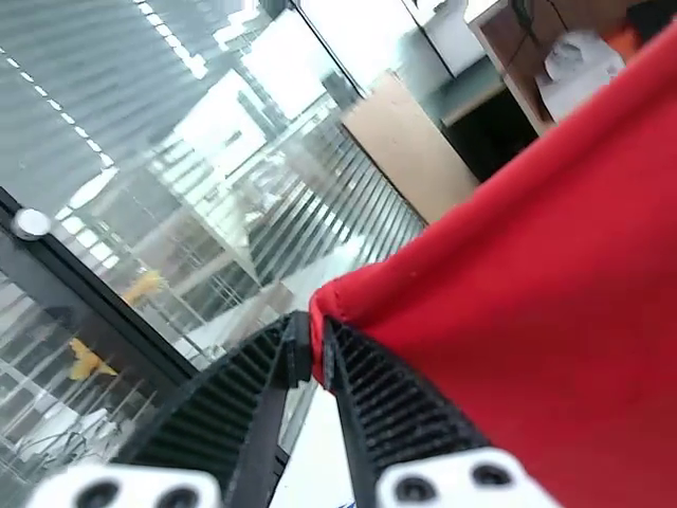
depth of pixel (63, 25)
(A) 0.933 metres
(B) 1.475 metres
A
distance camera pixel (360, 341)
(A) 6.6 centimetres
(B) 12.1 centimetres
B
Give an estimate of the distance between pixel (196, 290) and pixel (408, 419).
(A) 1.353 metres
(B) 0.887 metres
B
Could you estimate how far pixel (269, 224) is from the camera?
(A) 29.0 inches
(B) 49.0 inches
B
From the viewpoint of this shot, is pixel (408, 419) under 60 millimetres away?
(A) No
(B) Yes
A
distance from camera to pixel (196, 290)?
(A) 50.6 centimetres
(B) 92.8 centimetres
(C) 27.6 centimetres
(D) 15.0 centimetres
B
